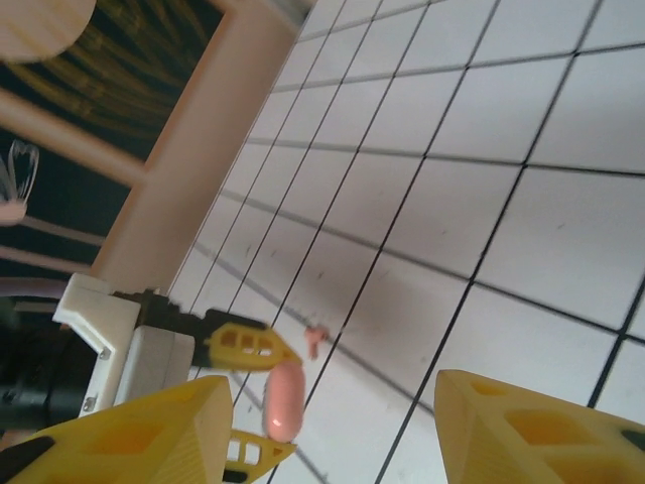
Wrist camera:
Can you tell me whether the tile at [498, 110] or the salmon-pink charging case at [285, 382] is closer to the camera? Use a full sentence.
In this photo, of the tile at [498, 110] and the salmon-pink charging case at [285, 382], the one closer to the camera is the salmon-pink charging case.
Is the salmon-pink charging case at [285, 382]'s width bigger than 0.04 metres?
no
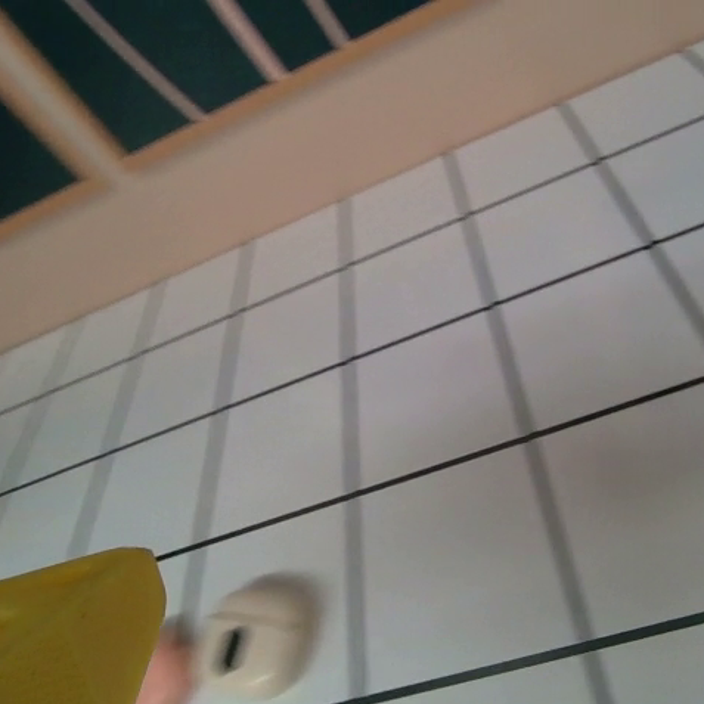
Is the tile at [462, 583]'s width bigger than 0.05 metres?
yes
